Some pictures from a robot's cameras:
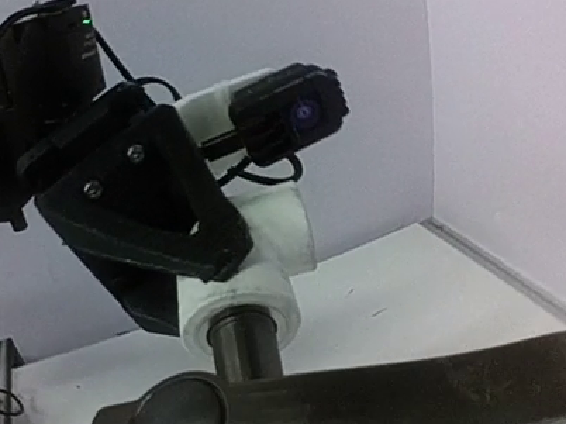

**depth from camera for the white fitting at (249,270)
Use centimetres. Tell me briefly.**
The white fitting at (249,270) sits about 14.3 centimetres away.

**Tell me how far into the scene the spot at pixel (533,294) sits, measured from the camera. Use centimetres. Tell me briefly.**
About 63.1 centimetres from the camera.

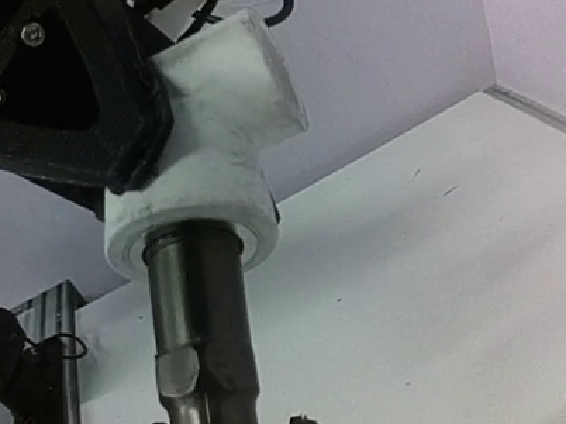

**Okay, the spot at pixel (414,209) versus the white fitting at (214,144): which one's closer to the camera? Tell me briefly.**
The white fitting at (214,144) is closer to the camera.

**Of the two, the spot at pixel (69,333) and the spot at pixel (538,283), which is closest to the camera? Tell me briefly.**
The spot at pixel (538,283) is nearer.

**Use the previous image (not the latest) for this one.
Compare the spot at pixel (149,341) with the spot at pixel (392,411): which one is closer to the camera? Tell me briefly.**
The closer one is the spot at pixel (392,411).

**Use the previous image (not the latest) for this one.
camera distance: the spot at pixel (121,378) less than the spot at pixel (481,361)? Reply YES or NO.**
NO

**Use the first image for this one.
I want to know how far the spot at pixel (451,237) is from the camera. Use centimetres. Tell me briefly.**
It's roughly 79.9 centimetres from the lens.

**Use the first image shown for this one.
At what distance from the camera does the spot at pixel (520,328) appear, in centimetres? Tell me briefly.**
Its depth is about 57.8 centimetres.

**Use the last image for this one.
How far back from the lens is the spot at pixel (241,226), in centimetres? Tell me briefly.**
The depth is 9.8 centimetres.

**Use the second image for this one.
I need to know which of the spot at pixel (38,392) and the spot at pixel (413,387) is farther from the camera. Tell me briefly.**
I'd go with the spot at pixel (38,392).

